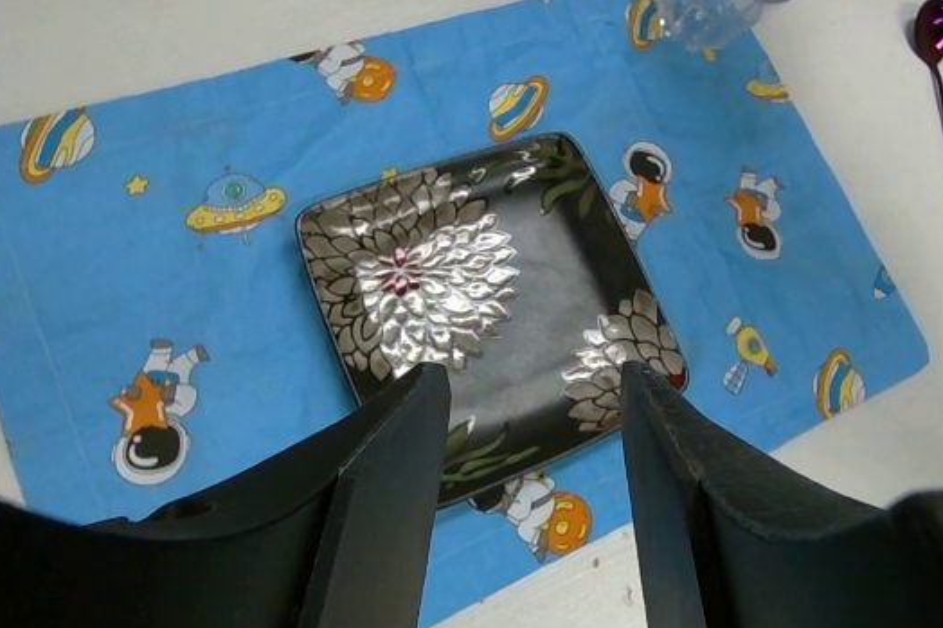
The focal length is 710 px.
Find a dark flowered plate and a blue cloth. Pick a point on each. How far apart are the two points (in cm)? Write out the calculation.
Dark flowered plate: at (486, 265), depth ≈ 44.4 cm
Blue cloth: at (110, 270), depth ≈ 39.6 cm
Offset in the image plane ≈ 20.9 cm
Depth offset = 44.4 - 39.6 = 4.8 cm
Distance = sqrt(offset in the image plane^2 + depth offset^2) = sqrt(20.9^2 + 4.8^2) = 21.4 cm
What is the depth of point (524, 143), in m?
0.458
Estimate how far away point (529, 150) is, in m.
0.458
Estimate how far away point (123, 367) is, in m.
0.384
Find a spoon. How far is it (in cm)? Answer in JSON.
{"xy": [934, 18], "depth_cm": 58.8}
